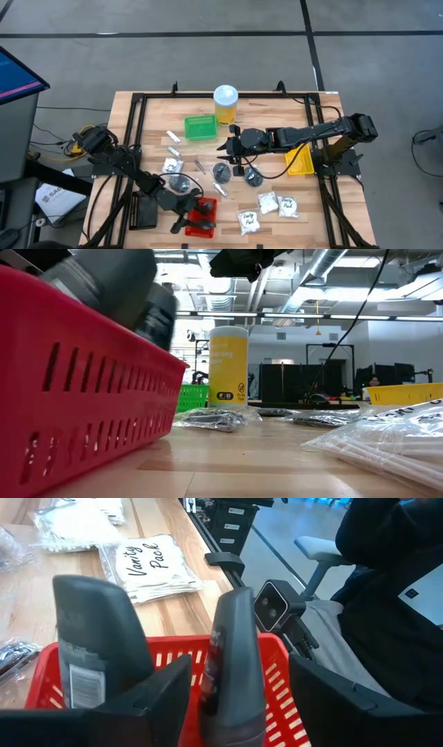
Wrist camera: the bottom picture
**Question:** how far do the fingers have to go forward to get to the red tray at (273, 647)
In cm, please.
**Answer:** 5.9 cm

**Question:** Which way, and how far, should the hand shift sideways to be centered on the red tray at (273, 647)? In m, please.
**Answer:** right by 0.028 m

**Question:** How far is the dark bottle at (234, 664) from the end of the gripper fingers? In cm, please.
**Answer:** 1.5 cm

